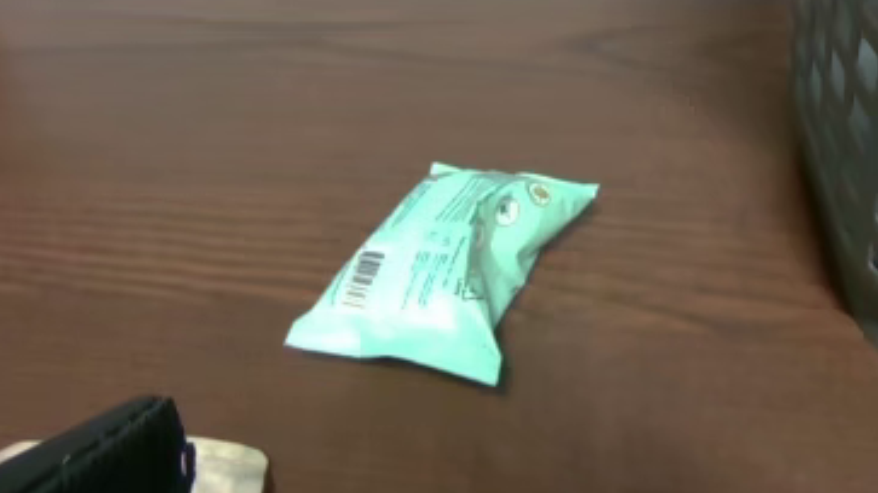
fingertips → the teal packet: 8.1 in
